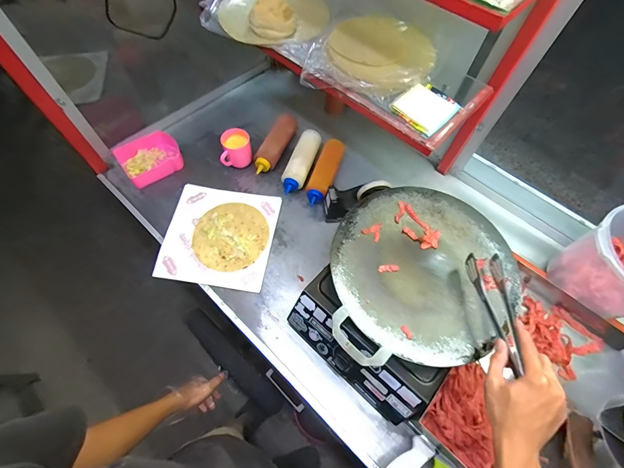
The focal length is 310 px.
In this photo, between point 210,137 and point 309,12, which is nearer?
point 309,12

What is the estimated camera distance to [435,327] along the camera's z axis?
1.690 feet

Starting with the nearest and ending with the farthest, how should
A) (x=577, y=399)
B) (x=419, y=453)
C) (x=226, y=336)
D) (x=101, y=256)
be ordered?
(x=419, y=453) < (x=577, y=399) < (x=226, y=336) < (x=101, y=256)

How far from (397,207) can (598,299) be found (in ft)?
1.449

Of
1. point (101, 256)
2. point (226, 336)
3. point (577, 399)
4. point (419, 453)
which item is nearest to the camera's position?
point (419, 453)

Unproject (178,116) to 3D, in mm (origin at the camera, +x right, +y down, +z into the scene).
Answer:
(-391, -347, 899)

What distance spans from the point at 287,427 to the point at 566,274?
3.991ft

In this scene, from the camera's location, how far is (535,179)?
812 mm

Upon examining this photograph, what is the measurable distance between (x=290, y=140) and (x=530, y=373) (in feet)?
2.434

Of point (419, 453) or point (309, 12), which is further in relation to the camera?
point (309, 12)

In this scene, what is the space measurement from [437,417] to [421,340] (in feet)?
0.448

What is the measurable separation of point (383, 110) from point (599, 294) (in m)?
0.566

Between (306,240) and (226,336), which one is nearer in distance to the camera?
(306,240)

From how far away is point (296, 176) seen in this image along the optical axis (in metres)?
0.778

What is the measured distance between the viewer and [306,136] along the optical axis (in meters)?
0.837

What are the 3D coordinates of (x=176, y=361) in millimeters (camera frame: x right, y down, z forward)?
(-609, 570, 1371)

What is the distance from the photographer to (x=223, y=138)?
2.614ft

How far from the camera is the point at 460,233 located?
1.976ft

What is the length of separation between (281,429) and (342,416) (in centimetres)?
93.2

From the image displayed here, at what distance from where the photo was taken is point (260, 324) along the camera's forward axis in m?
0.652

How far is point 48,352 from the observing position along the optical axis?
145.2 centimetres

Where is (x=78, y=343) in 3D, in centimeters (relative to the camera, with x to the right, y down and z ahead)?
(-112.3, 52.7, 147.0)

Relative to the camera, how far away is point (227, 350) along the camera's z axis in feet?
4.335
